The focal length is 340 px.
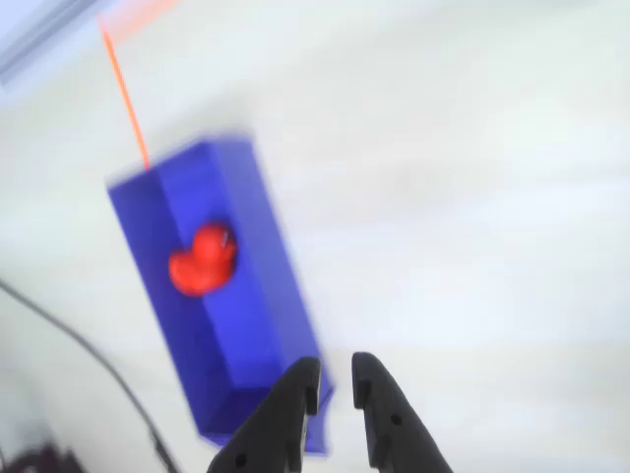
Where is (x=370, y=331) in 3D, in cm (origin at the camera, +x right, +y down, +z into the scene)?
(6.3, 5.5, 26.0)

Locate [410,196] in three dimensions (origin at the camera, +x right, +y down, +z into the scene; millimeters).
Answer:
(88, -44, 243)

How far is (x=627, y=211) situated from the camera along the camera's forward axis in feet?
0.628

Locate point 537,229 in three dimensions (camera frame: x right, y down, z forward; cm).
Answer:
(15.5, -1.8, 21.2)

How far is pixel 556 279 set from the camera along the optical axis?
0.210 metres

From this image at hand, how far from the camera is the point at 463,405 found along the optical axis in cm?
23.7

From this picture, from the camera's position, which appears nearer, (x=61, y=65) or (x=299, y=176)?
(x=299, y=176)

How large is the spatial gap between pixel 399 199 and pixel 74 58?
39.5cm

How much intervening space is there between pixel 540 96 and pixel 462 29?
65mm

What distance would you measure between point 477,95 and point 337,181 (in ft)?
0.344

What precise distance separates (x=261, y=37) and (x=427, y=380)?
29.6 cm

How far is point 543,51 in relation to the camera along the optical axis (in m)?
0.201

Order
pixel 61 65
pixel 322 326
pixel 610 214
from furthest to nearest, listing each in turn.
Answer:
pixel 61 65 > pixel 322 326 > pixel 610 214

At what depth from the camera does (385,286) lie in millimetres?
254

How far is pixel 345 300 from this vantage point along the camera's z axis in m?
0.267

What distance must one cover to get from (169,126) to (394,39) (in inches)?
8.30

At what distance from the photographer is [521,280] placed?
0.219 meters

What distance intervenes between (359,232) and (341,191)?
0.113 feet

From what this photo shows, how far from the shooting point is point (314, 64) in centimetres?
26.3

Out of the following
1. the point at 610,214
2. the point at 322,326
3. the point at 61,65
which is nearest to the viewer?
the point at 610,214

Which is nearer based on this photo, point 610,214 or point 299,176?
point 610,214

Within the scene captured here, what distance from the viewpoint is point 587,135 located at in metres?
0.196
